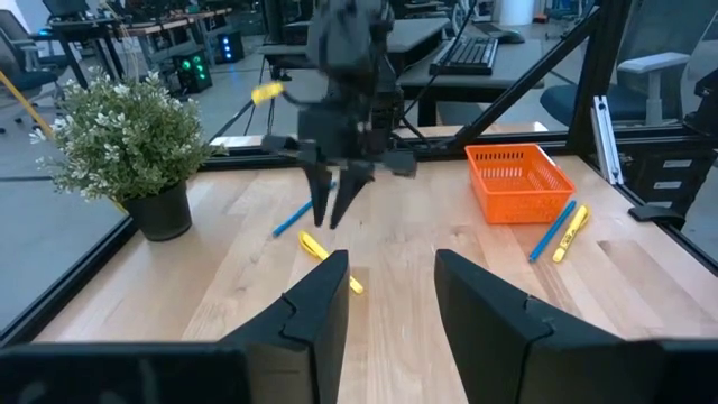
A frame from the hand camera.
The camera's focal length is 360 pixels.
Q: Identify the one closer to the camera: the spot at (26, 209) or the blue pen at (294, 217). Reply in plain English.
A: Of the spot at (26, 209) and the blue pen at (294, 217), the camera is closer to the blue pen at (294, 217).
